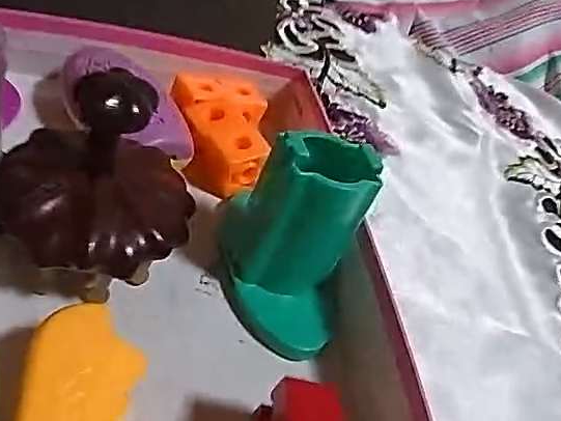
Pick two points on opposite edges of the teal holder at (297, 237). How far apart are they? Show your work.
Physical size ≈ 7.0 cm
Opposite edges: (255, 336), (326, 133)
Size in pixels = √((326 - 255)² + (336 - 133)²) = 215 px
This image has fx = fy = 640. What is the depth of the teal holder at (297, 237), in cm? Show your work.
Depth = focal length × physical size / size in pixels = 640 × 7.0 / 215 = 20.8 cm
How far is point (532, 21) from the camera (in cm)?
65.6
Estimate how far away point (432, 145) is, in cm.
34.9
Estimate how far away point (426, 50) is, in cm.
44.5
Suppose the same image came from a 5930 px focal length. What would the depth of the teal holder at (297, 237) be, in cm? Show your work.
Depth = focal length × physical size / size in pixels = 5930 × 7.0 / 215 = 193.1 cm
